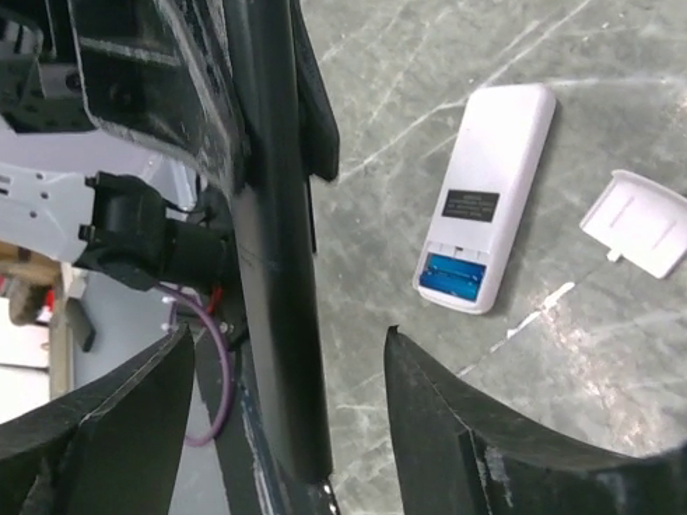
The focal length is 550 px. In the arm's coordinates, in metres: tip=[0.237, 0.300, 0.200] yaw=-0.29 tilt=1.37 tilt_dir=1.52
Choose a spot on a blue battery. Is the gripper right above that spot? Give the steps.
Blue battery: pixel (454, 277)
Where the gripper would land: (602, 409)
Offset right in the image ≈ -0.063 m
Offset up in the image ≈ 0.081 m
Image right, in the arm's axes = (cos(yaw), sin(yaw)) = (cos(-0.29), sin(-0.29)) = (0.958, -0.286)
Image up, in the arm's axes = (-sin(yaw), cos(yaw)) = (0.286, 0.958)
Move = offset right × image right + offset up × image up = -0.063 × (0.958, -0.286) + 0.081 × (0.286, 0.958) = (-0.037, 0.096) m
Target = tip + move = (0.237, 0.300) + (-0.037, 0.096) = (0.200, 0.396) m
Length of the move = √((-0.037)² + 0.096²) = 0.103 m
Lined up (within 0.02 m)? 0.103 ≥ 0.02, so no
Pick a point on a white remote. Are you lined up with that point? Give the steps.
White remote: pixel (507, 121)
Where the gripper would land: (602, 409)
Offset right in the image ≈ -0.011 m
Offset up in the image ≈ 0.160 m
Image right, in the arm's axes = (cos(yaw), sin(yaw)) = (cos(-0.29), sin(-0.29)) = (0.958, -0.286)
Image up, in the arm's axes = (-sin(yaw), cos(yaw)) = (0.286, 0.958)
Move = offset right × image right + offset up × image up = -0.011 × (0.958, -0.286) + 0.160 × (0.286, 0.958) = (0.035, 0.156) m
Target = tip + move = (0.237, 0.300) + (0.035, 0.156) = (0.272, 0.456) m
Length of the move = √(0.035² + 0.156²) = 0.160 m
Lined up (within 0.02 m)? 0.160 ≥ 0.02, so no
